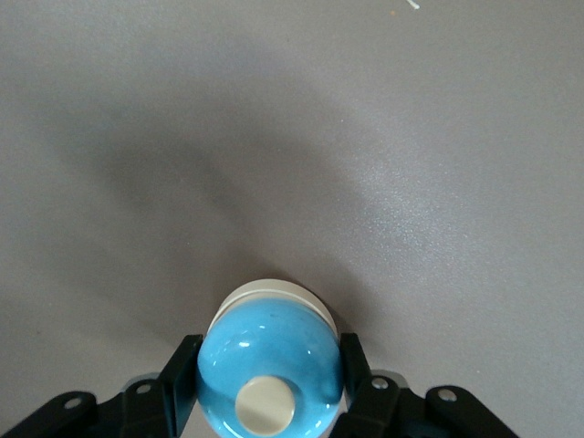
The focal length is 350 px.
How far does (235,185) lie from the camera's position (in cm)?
15.1

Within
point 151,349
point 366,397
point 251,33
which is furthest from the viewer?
point 151,349

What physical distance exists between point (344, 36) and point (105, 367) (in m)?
0.182

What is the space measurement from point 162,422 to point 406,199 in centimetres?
11.9

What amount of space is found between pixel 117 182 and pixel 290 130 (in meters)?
0.078

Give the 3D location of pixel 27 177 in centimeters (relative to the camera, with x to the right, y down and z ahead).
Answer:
(-11.6, -1.9, 15.2)

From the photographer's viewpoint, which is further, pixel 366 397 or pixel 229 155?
pixel 229 155

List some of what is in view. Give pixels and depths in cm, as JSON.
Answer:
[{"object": "blue bell", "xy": [269, 360], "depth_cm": 12.0}]

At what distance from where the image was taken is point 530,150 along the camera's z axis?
5.81 inches

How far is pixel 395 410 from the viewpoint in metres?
0.102

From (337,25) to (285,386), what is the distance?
138 mm

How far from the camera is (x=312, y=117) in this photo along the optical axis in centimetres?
14.7

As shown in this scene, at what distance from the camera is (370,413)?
0.308ft

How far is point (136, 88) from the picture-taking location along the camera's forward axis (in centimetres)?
14.6

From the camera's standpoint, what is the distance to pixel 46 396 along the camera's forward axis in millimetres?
167

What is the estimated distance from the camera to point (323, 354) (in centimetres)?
12.7

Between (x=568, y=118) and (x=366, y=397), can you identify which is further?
(x=568, y=118)

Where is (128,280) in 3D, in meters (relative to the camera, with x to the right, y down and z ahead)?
(-0.075, 0.027, 0.158)
